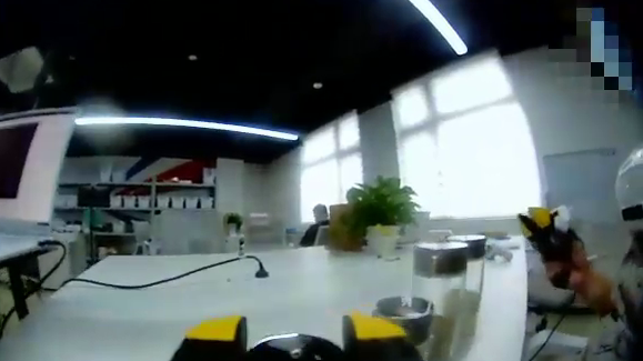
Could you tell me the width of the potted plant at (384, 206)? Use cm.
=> 31.9 cm.
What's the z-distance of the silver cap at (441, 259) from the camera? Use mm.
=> 168 mm.
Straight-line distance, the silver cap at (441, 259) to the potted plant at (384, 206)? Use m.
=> 0.917 m.
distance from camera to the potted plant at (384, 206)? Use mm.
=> 1033 mm.
